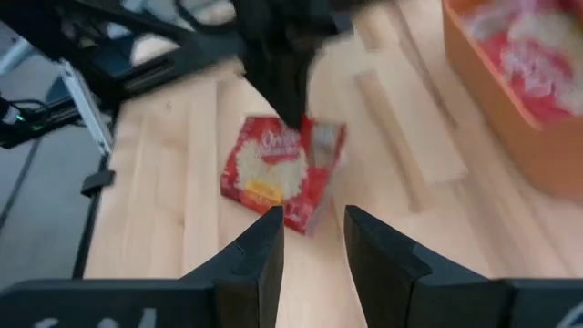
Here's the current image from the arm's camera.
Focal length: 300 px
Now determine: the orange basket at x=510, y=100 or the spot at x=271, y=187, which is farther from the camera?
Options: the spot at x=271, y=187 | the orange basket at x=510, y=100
the spot at x=271, y=187
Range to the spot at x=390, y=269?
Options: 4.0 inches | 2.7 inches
2.7 inches
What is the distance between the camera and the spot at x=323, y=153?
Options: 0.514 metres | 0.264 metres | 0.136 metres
0.264 metres
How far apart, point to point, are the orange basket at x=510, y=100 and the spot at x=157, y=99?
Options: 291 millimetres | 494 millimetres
494 millimetres
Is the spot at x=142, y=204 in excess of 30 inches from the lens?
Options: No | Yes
No
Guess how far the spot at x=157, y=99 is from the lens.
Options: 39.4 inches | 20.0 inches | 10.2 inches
20.0 inches
